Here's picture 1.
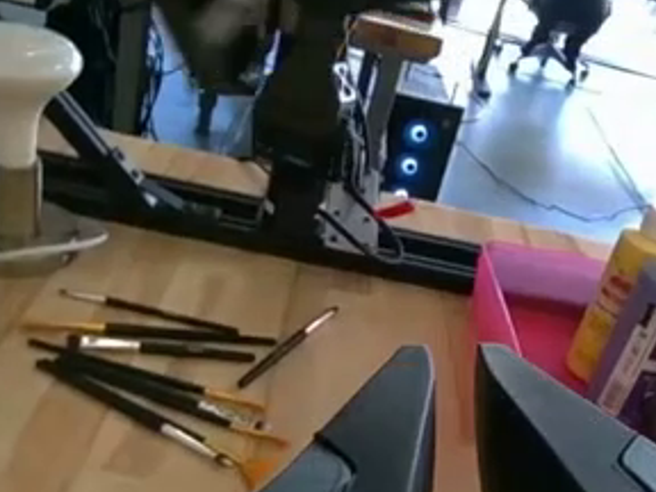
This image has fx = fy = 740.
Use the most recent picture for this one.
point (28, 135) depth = 57.5 cm.
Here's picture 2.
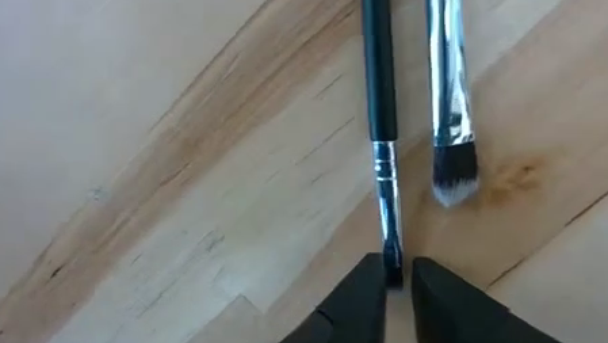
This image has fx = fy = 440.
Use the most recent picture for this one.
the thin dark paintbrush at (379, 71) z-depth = 9.0 cm.
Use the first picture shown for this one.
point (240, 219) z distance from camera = 71.7 cm.
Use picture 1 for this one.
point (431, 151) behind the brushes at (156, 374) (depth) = 192.7 cm.
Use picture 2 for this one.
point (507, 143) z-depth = 9.0 cm.
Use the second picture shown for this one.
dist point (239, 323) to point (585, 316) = 8.5 cm.
